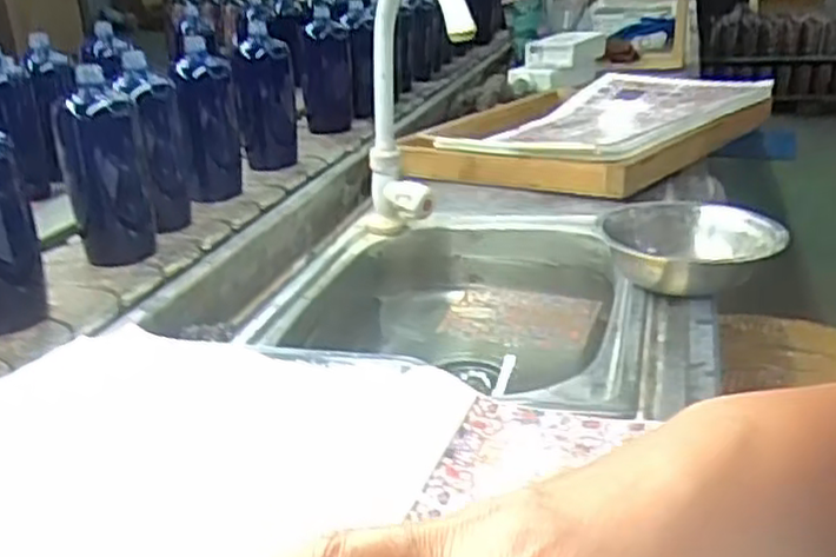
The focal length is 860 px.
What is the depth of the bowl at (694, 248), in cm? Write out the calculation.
Opposite edges: (602, 236), (790, 236)
Real span ~ 17.2 cm
Span in pixels = 790 - 602 = 188 px
Distance from the camera = focal length * real span / span in pixels = 860 * 17.2 / 188 = 78.7 cm
